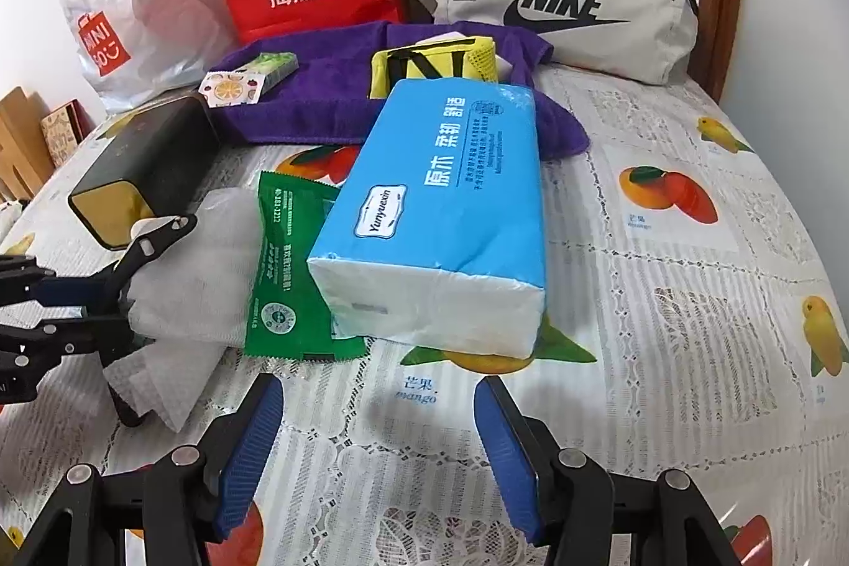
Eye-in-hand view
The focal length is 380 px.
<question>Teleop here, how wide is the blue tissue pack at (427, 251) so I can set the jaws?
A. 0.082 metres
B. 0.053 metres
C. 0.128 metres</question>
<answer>A. 0.082 metres</answer>
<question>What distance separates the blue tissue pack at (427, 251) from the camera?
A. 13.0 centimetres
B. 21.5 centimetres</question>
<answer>A. 13.0 centimetres</answer>
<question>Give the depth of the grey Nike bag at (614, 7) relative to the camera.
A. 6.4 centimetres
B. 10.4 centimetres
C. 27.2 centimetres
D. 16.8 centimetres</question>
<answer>C. 27.2 centimetres</answer>
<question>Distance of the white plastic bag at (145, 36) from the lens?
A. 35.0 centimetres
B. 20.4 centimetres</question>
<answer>A. 35.0 centimetres</answer>
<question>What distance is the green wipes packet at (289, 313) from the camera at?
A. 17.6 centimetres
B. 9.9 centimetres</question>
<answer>A. 17.6 centimetres</answer>
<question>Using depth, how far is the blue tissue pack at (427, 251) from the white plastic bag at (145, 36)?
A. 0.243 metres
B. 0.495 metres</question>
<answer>B. 0.495 metres</answer>
